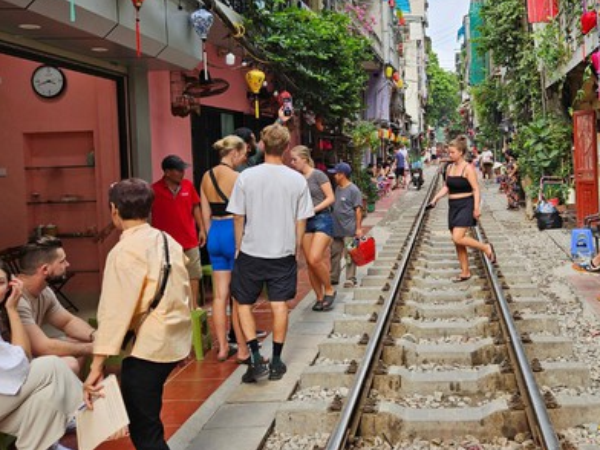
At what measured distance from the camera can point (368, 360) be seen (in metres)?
5.88

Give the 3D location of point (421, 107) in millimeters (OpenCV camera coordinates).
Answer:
(11443, -11020, 70976)

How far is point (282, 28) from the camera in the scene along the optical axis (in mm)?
14505

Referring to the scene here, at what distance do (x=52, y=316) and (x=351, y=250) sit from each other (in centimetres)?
506

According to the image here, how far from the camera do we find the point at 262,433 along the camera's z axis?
4956 mm

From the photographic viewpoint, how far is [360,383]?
211 inches

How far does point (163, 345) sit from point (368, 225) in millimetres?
14851

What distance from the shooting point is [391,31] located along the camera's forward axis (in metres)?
33.9

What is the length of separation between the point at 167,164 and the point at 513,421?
4.02 metres

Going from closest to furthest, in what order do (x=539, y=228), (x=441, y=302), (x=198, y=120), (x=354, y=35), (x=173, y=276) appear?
(x=173, y=276) → (x=441, y=302) → (x=198, y=120) → (x=539, y=228) → (x=354, y=35)

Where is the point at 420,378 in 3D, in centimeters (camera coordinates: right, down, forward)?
(90, 116, 568)

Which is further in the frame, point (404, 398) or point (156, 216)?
point (156, 216)

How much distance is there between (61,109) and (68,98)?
170mm

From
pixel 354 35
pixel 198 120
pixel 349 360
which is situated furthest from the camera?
pixel 354 35

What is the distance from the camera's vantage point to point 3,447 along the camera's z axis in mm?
4279

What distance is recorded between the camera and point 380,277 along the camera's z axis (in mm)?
10331

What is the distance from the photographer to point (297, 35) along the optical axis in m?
14.8

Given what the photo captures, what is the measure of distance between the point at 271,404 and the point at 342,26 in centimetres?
1187

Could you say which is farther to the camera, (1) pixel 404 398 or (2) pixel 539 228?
(2) pixel 539 228

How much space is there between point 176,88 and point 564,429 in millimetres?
7707

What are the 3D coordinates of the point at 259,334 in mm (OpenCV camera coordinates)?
(-397, 1082, 7585)

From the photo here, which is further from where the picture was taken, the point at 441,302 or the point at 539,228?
the point at 539,228

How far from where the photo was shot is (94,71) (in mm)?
8669
